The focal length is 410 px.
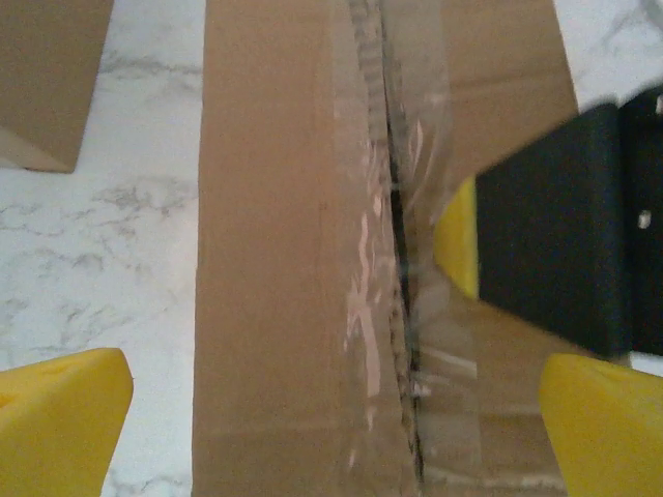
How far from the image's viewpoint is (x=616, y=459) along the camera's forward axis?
7.0cm

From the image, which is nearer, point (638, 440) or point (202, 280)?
point (638, 440)

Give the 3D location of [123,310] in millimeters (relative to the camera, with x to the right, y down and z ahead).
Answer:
(-156, 48, 304)

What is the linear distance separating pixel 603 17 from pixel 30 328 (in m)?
0.522

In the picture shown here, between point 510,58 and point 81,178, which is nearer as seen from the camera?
point 510,58

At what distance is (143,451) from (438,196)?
0.271 m

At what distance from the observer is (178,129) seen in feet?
1.099

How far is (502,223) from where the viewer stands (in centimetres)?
10.7

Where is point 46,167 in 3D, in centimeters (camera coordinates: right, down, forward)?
(-23.0, -6.4, 32.5)

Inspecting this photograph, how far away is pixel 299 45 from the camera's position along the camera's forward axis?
0.508 ft

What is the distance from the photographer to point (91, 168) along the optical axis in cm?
33.2

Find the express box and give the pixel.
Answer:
(275, 259)

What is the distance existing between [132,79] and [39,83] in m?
0.076

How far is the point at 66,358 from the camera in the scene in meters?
0.086

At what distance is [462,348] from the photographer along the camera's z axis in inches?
5.20

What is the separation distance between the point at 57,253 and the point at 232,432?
272 mm

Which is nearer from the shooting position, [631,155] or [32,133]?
[631,155]

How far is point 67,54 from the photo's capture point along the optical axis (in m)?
0.315
